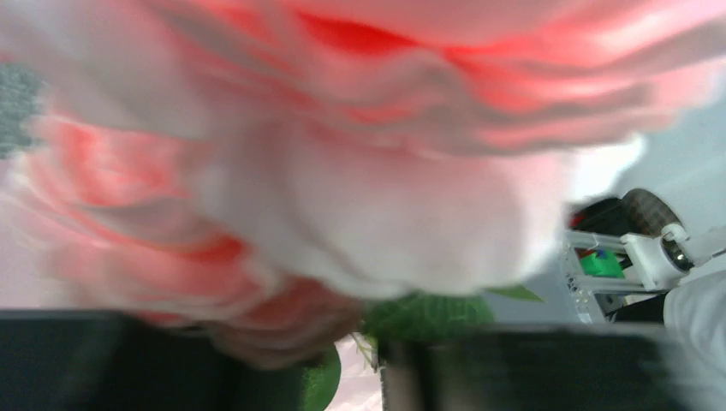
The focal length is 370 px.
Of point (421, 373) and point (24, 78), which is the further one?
point (24, 78)

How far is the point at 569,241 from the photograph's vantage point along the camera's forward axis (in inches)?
35.22

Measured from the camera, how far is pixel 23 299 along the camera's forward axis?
408 mm

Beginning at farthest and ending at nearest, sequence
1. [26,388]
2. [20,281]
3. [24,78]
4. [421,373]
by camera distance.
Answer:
[24,78] > [20,281] > [421,373] > [26,388]

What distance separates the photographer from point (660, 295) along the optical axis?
0.83 metres

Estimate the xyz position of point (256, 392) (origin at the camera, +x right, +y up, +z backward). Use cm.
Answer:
(-1.9, -3.3, -6.7)

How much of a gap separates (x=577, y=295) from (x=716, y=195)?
1.51 m

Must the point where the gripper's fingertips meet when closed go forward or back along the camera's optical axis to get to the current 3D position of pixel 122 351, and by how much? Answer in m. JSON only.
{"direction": "back", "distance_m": 0.115}

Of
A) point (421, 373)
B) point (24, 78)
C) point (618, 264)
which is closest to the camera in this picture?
point (421, 373)

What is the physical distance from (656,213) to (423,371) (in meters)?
1.84

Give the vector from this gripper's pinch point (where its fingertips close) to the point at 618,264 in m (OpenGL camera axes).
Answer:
(0.665, -0.127, -0.790)

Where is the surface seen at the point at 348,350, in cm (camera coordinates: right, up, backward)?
(-1.9, -20.5, -53.0)

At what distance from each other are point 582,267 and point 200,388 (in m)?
1.00

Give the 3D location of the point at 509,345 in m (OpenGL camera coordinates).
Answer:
(0.013, -0.012, -0.033)

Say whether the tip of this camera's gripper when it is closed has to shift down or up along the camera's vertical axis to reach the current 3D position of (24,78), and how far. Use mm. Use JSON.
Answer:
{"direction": "up", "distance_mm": 208}

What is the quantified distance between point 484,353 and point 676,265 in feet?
3.79

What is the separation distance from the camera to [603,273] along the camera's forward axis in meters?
0.89

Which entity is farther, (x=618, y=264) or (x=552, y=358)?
(x=618, y=264)

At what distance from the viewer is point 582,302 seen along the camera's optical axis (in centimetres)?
80.0

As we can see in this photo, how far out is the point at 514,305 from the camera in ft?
2.36

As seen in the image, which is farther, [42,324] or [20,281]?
[20,281]

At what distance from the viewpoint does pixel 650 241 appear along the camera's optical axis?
0.93m

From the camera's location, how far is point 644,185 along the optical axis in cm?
176.7

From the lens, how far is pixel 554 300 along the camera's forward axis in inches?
30.48

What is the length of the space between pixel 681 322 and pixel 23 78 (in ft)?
4.17

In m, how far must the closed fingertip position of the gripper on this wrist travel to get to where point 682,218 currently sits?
2.08
